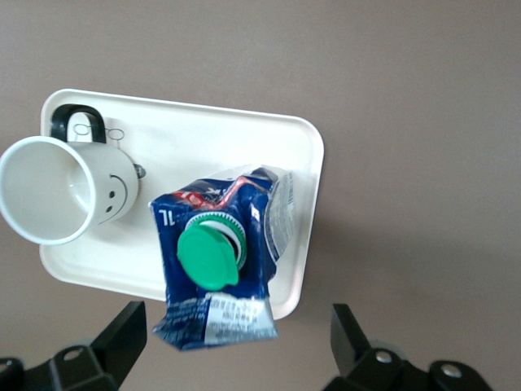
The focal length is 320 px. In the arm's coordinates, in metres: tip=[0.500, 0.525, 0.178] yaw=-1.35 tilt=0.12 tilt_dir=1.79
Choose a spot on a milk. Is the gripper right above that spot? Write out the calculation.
Milk: pixel (218, 261)
Spot straight below the gripper: (241, 311)
Error right in the image ≈ -0.005 m
Error up in the image ≈ 0.035 m
Image right, in the arm's axes = (cos(yaw), sin(yaw)) = (cos(-1.35), sin(-1.35)) = (0.219, -0.976)
Image up, in the arm's axes = (-sin(yaw), cos(yaw)) = (0.976, 0.219)
Move = error right × image right + error up × image up = -0.005 × (0.219, -0.976) + 0.035 × (0.976, 0.219) = (0.033, 0.013) m
New position = tip + move = (0.500, 0.525) + (0.033, 0.013) = (0.533, 0.538) m
Length of the move = √(0.033² + 0.013²) = 0.035 m
Lined up (within 0.02 m)? 0.035 ≥ 0.02, so no
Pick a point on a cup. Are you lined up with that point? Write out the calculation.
Cup: pixel (69, 190)
Spot straight below the gripper: (241, 311)
Error right in the image ≈ -0.206 m
Error up in the image ≈ 0.050 m
Image right, in the arm's axes = (cos(yaw), sin(yaw)) = (cos(-1.35), sin(-1.35)) = (0.219, -0.976)
Image up, in the arm's axes = (-sin(yaw), cos(yaw)) = (0.976, 0.219)
Move = error right × image right + error up × image up = -0.206 × (0.219, -0.976) + 0.050 × (0.976, 0.219) = (0.004, 0.212) m
New position = tip + move = (0.500, 0.525) + (0.004, 0.212) = (0.504, 0.737) m
Length of the move = √(0.004² + 0.212²) = 0.212 m
Lined up (within 0.02 m)? 0.212 ≥ 0.02, so no
